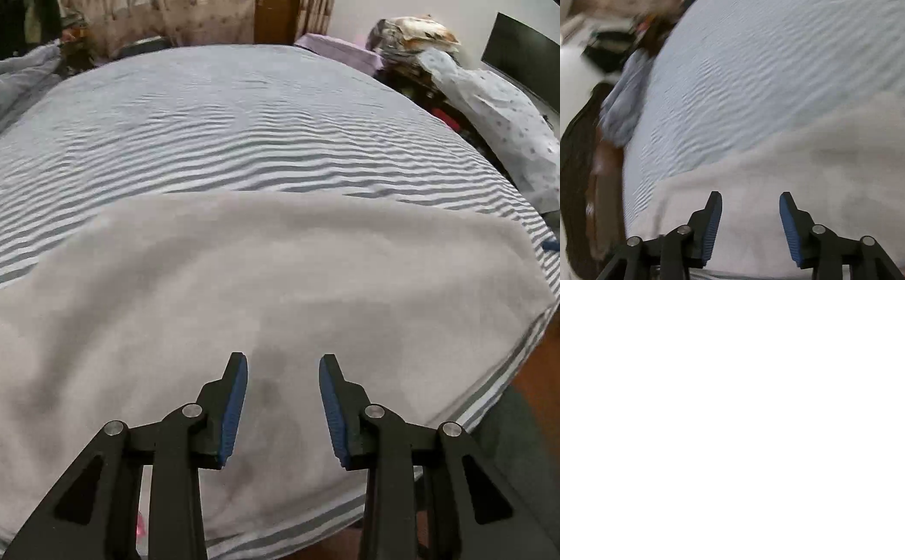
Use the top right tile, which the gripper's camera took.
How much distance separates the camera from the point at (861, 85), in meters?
0.144
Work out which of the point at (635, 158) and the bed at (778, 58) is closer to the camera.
bed at (778, 58)
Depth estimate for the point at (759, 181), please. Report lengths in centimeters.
22.4
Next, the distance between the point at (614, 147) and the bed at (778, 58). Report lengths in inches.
65.7
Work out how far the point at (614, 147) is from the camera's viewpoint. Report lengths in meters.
1.388
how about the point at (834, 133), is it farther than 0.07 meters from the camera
Yes.
